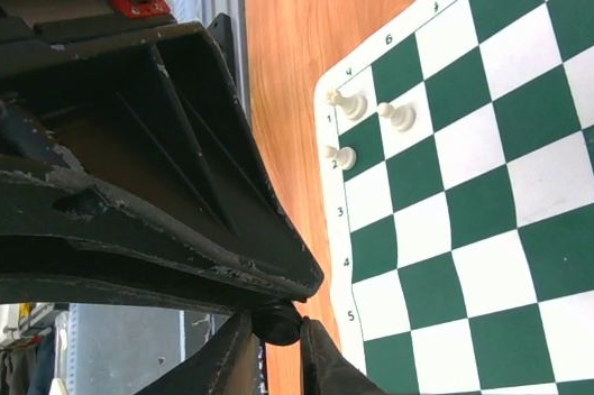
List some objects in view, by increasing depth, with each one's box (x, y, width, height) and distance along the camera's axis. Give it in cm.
white chess piece: [377, 103, 38, 29], 29.5 cm
white chess piece: [327, 89, 40, 32], 32.9 cm
white chess piece: [322, 146, 34, 25], 33.0 cm

